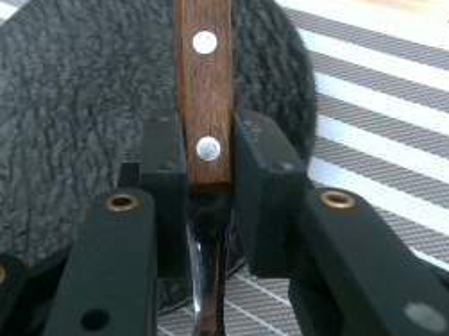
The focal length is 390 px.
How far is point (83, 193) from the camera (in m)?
0.20
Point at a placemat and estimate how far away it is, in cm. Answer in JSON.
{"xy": [439, 133], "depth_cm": 18.1}
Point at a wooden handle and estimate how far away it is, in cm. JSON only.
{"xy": [213, 16], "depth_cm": 8.8}
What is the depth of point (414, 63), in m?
0.20
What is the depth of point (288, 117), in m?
0.18
